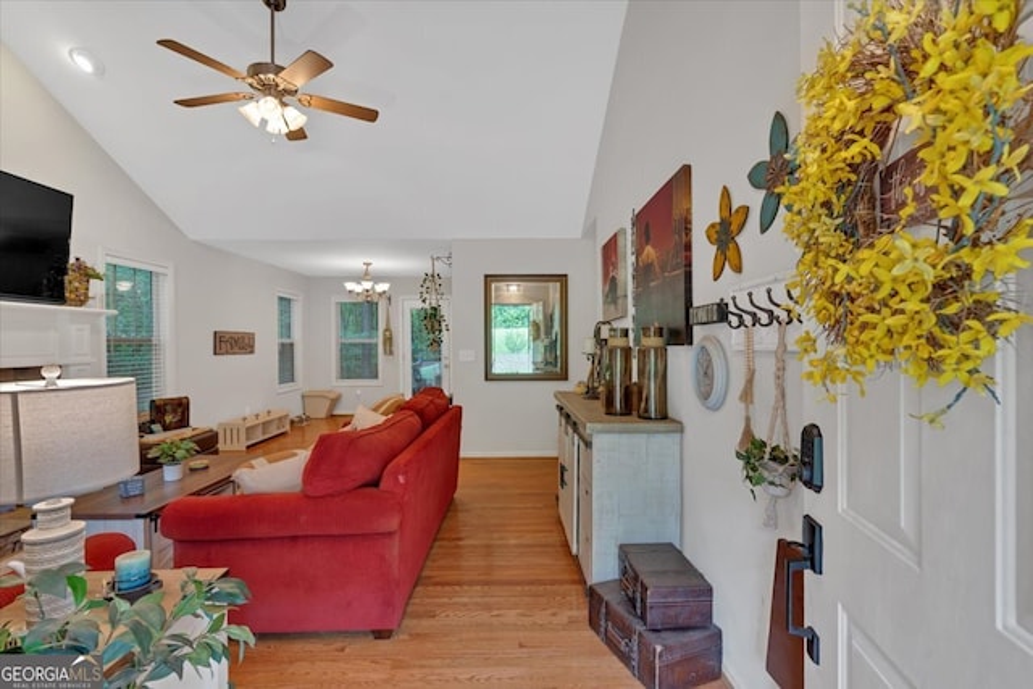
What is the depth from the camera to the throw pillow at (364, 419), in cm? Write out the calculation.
Edges: (342, 429), (386, 415)
True size across the view ≈ 30.2 cm
Apparent size = √((386 - 342)² + (429 - 415)²) = 46 px
Focal length ≈ 470 px
Depth = focal length · true size / apparent size = 470 · 30.2 / 46 = 308.6 cm
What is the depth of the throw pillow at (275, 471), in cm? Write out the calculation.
Edges: (231, 476), (307, 461)
True size across the view ≈ 36.4 cm
Apparent size = √((307 - 231)² + (476 - 461)²) = 77 px
Depth = focal length · true size / apparent size = 470 · 36.4 / 77 = 222.2 cm
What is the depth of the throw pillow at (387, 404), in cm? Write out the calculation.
Edges: (377, 413), (403, 394)
True size across the view ≈ 25.9 cm
Apparent size = √((403 - 377)² + (413 - 394)²) = 32 px
Depth = focal length · true size / apparent size = 470 · 25.9 / 32 = 380.4 cm
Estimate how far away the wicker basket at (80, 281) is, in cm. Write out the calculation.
Edges: (79, 257), (73, 306)
True size across the view ≈ 37.4 cm
Apparent size = √((79 - 73)² + (306 - 257)²) = 49 px
Depth = focal length · true size / apparent size = 470 · 37.4 / 49 = 358.7 cm
